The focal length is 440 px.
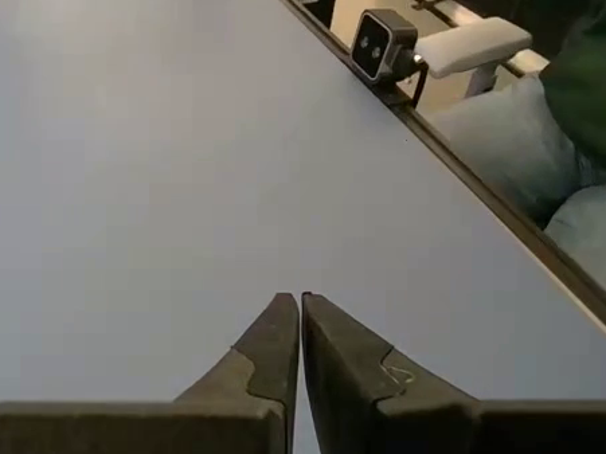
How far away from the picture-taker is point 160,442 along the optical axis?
0.112ft

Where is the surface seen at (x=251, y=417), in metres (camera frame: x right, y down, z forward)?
(-0.004, 0.015, 0.034)

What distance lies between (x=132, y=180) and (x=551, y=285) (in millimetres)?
263

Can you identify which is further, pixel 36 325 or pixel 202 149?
pixel 202 149

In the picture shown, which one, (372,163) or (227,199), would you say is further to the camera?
(372,163)

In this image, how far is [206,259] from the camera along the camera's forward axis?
0.795 feet

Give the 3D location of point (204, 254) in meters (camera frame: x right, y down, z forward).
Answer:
(-0.056, 0.016, 0.244)

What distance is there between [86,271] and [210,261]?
0.07 m

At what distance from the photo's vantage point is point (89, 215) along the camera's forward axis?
9.87 inches

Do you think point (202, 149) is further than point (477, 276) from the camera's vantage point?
Yes

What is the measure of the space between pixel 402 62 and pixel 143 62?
0.720ft

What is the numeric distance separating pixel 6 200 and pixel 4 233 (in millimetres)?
27

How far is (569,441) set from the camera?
0.123 feet

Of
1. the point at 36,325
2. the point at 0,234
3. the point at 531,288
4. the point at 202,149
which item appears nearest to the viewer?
the point at 36,325

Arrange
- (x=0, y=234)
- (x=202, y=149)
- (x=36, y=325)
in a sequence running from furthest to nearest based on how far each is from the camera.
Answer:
(x=202, y=149), (x=0, y=234), (x=36, y=325)

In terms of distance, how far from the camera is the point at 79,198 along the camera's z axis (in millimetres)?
258

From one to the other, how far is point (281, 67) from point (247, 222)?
189mm

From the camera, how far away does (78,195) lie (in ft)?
0.85

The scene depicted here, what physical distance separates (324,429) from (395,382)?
0.084ft

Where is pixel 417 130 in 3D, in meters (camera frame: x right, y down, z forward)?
(0.088, -0.075, 0.351)

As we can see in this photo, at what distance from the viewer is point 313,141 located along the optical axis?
326 millimetres

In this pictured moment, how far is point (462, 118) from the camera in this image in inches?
29.83

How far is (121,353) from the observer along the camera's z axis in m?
0.20
